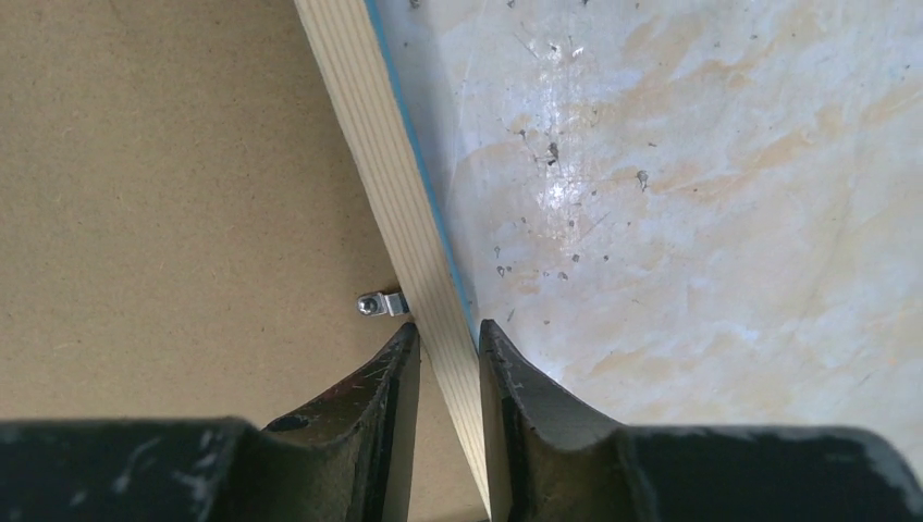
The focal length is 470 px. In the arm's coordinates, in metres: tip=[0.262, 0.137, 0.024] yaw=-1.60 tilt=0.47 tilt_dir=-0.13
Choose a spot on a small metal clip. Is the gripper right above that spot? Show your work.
Small metal clip: at (379, 303)
Where the gripper would land: (449, 328)
Error right in the picture ≈ -0.021 m
Error up in the picture ≈ 0.008 m
Picture right, in the arm's axes = (cos(yaw), sin(yaw)) = (cos(-1.60), sin(-1.60)) = (-0.029, -1.000)
Picture up, in the arm's axes = (-sin(yaw), cos(yaw)) = (1.000, -0.029)
Move = error right · picture right + error up · picture up = -0.021 · (-0.029, -1.000) + 0.008 · (1.000, -0.029) = (0.009, 0.021) m
Goal = tip + move = (0.262, 0.137) + (0.009, 0.021) = (0.271, 0.158) m
Length of the move = √(0.009² + 0.021²) = 0.023 m
Lined up (within 0.02 m)? 0.023 ≥ 0.02, so no
